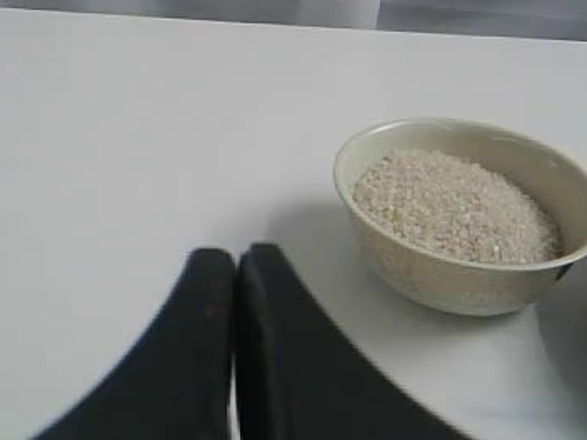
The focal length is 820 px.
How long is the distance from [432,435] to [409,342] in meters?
0.311

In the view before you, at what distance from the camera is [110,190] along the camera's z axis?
45.7cm

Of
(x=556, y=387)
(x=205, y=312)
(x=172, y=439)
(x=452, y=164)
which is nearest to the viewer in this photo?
(x=172, y=439)

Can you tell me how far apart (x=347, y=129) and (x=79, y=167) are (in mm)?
172

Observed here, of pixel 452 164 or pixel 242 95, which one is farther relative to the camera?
pixel 242 95

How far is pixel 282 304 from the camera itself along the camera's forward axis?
102 mm

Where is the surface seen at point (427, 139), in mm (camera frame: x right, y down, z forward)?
(72, -44, 446)

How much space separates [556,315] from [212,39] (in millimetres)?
339

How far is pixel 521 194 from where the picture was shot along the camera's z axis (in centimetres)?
42.3

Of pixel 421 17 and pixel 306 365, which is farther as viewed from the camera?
pixel 421 17

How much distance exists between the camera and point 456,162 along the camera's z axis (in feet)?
1.440

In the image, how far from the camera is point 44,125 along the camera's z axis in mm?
505

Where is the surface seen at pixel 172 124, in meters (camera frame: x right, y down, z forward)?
(-0.077, -0.061, 0.519)

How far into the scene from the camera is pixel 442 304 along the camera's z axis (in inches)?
14.84

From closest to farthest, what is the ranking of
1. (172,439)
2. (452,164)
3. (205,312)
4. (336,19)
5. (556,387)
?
(172,439)
(205,312)
(556,387)
(452,164)
(336,19)

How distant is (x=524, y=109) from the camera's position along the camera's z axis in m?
0.564

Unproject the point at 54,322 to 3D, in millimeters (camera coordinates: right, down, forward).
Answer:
(-109, 47, 376)

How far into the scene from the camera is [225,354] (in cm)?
9.3

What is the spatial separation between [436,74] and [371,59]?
0.164ft

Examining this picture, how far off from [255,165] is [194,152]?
3.9cm

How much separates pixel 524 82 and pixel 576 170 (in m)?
0.209

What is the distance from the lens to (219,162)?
1.602ft

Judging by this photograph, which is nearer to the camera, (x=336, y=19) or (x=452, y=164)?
(x=452, y=164)
